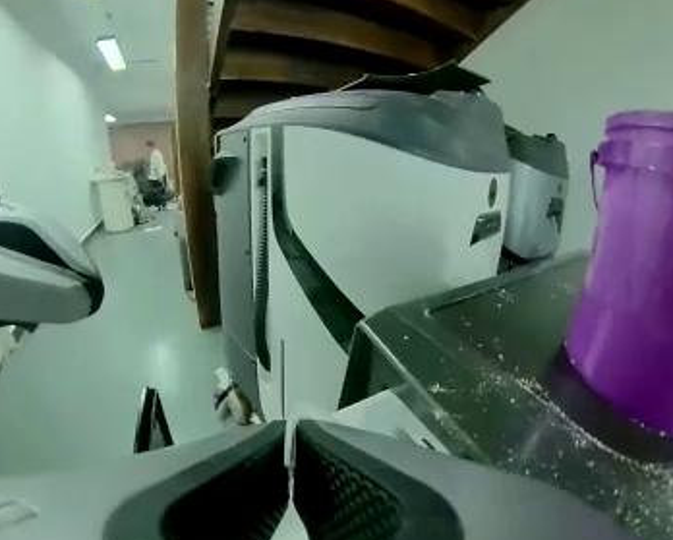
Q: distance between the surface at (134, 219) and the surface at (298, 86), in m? 3.73 metres
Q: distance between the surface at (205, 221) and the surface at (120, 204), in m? 3.20 metres
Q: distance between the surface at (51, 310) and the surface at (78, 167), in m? 4.16 metres
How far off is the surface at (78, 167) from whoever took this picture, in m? 2.69 metres
